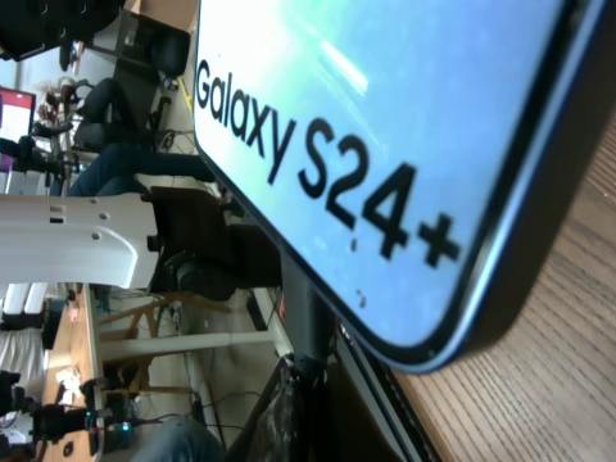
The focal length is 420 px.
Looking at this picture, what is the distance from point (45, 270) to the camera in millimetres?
309

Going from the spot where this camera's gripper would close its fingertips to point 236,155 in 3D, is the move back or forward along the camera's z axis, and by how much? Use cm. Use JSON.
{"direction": "back", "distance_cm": 3.0}

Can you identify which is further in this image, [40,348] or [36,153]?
[36,153]

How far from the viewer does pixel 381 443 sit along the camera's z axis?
60 mm

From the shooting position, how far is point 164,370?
121.68 inches

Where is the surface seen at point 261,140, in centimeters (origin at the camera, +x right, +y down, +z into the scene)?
(-0.6, -1.3, 5.8)

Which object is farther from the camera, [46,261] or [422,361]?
[46,261]

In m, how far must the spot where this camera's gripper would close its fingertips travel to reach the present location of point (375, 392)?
0.280

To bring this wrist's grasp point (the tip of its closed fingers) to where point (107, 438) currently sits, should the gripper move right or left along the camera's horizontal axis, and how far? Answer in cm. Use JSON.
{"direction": "left", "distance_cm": 57.8}

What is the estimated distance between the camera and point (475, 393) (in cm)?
28.0

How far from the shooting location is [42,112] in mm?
3098

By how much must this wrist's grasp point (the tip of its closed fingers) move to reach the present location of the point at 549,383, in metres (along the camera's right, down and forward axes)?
(0.141, 0.057, 0.148)

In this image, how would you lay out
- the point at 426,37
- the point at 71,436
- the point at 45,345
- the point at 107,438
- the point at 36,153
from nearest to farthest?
the point at 426,37 < the point at 107,438 < the point at 71,436 < the point at 45,345 < the point at 36,153

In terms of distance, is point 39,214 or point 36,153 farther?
point 36,153

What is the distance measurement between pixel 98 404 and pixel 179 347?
86.4cm

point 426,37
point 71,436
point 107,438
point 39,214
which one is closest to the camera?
point 426,37

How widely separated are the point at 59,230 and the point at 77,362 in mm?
1443

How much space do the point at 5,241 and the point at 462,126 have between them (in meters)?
0.332

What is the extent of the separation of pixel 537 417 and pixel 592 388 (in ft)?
0.128

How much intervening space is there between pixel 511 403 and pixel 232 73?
27.7 cm

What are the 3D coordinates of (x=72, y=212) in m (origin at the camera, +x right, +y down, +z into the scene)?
(-0.170, -0.014, 0.307)

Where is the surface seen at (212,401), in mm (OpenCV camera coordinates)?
(-567, 1015, 2507)

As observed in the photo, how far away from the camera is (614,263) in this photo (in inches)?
8.70

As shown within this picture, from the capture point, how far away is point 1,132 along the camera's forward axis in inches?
123.63

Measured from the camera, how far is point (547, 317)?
0.247 meters

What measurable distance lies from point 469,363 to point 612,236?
0.409ft

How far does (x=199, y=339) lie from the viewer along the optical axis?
85.17 inches
